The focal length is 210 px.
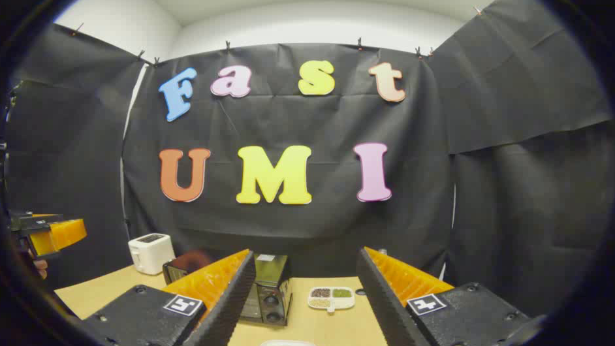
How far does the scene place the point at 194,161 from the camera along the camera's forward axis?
0.96m

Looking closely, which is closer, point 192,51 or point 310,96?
point 310,96

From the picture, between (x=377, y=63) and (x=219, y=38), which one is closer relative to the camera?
(x=377, y=63)

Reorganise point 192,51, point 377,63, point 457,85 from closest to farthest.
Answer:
point 457,85 < point 377,63 < point 192,51

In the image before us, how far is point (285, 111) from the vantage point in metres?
0.98

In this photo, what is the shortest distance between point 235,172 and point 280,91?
0.52 metres

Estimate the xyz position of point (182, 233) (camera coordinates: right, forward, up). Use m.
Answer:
(-0.663, 0.917, -0.366)

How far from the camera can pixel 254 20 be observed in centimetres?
124.3

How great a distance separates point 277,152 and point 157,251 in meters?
0.78

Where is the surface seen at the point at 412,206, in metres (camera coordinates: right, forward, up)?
(0.507, 0.898, -0.184)

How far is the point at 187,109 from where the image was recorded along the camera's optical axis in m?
0.97

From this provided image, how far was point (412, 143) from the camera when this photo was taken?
934 millimetres

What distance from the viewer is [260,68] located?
3.291ft

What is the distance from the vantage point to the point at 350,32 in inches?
44.70

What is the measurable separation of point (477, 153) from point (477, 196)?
0.22 m

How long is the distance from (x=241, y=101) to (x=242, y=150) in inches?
11.84

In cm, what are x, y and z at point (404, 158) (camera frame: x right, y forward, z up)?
(47.0, 93.0, 7.6)

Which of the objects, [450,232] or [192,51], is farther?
[192,51]

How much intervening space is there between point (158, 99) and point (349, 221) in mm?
1372

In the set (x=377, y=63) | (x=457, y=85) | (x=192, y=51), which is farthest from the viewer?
(x=192, y=51)

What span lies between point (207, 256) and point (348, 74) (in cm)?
114.6

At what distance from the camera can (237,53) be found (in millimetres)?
1011

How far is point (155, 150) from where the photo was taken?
95.7 cm
